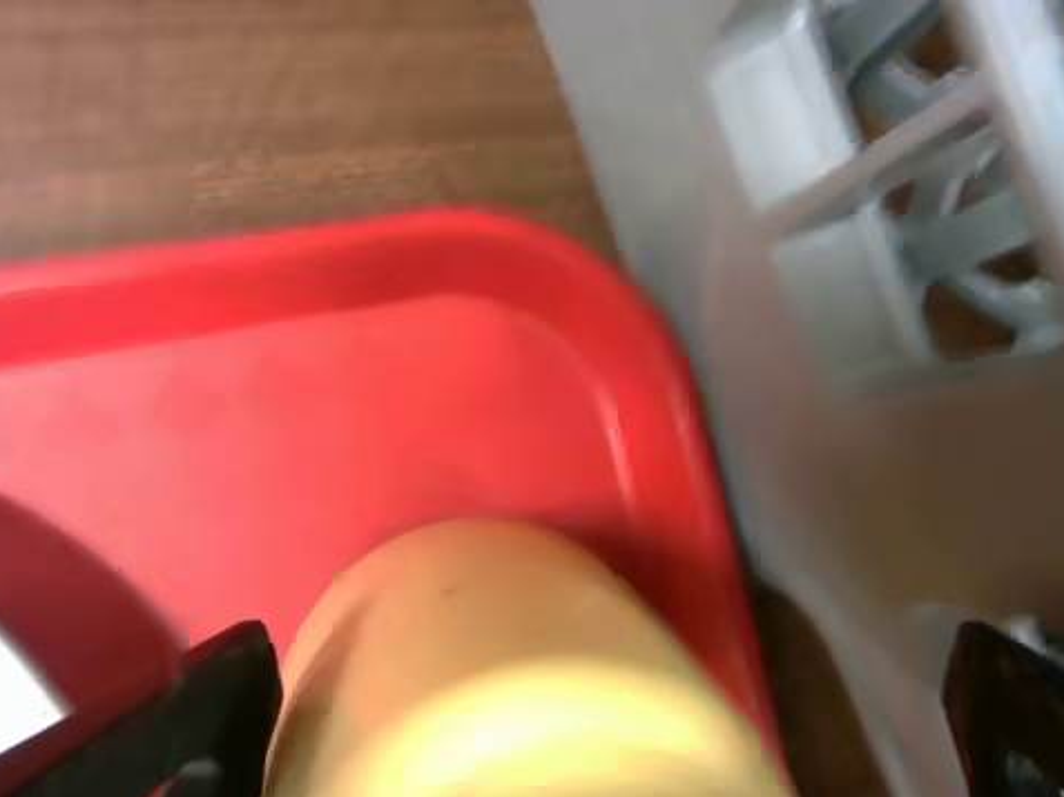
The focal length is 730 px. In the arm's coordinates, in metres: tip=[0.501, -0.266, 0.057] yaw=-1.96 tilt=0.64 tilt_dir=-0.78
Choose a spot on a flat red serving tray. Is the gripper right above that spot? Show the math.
Flat red serving tray: pixel (351, 382)
Spot straight below the gripper: (612, 659)
Offset right in the image: about -0.040 m
Offset up in the image: about 0.044 m
Image right, in the arm's axes = (cos(yaw), sin(yaw)) = (cos(-1.96), sin(-1.96)) = (-0.379, -0.925)
Image up, in the arm's axes = (-sin(yaw), cos(yaw)) = (0.925, -0.379)
Move = offset right * image right + offset up * image up = -0.040 * (-0.379, -0.925) + 0.044 * (0.925, -0.379) = (0.056, 0.020) m
Target = tip + move = (0.501, -0.266) + (0.056, 0.020) = (0.557, -0.246) m
Distance to move = sqrt(0.056^2 + 0.020^2) = 0.059 m
Lined up (within 0.02 m)? 0.059 >= 0.02, so no
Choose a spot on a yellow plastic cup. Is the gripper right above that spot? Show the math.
Yellow plastic cup: pixel (498, 657)
Spot straight below the gripper: (612, 659)
Offset right in the image: about -0.017 m
Offset up in the image: about 0.005 m
Image right, in the arm's axes = (cos(yaw), sin(yaw)) = (cos(-1.96), sin(-1.96)) = (-0.379, -0.925)
Image up, in the arm's axes = (-sin(yaw), cos(yaw)) = (0.925, -0.379)
Move = offset right * image right + offset up * image up = -0.017 * (-0.379, -0.925) + 0.005 * (0.925, -0.379) = (0.011, 0.014) m
Target = tip + move = (0.501, -0.266) + (0.011, 0.014) = (0.512, -0.252) m
Distance to move = sqrt(0.011^2 + 0.014^2) = 0.018 m
Lined up (within 0.02 m)? 0.018 < 0.02, so yes
